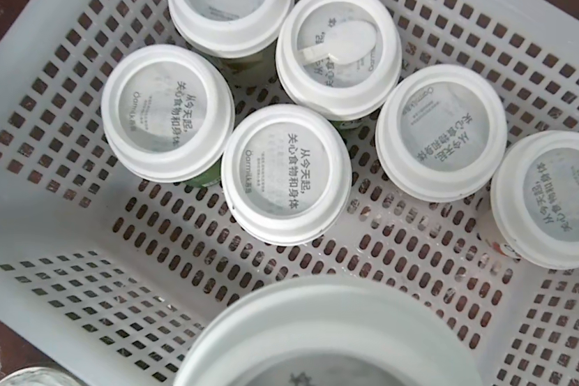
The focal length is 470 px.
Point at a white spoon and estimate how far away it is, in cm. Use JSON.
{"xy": [349, 39], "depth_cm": 26.8}
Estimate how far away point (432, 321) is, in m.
0.095
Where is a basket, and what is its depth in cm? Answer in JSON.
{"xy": [102, 260], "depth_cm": 30.6}
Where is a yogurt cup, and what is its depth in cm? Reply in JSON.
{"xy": [553, 213], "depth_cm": 25.1}
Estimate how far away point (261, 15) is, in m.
0.262
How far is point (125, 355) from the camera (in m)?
0.234
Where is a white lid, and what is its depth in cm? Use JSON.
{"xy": [441, 132], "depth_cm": 26.5}
